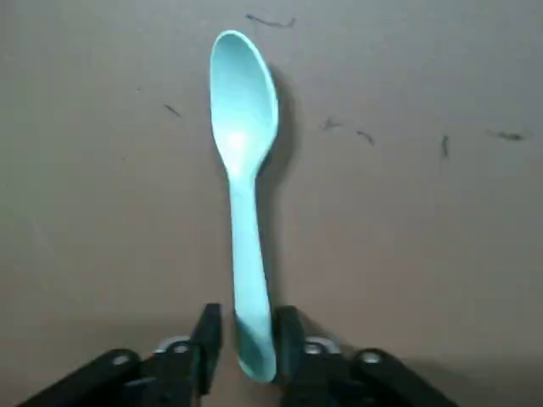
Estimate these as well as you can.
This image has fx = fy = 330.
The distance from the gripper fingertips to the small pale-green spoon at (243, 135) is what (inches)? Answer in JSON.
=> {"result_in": 3.4}
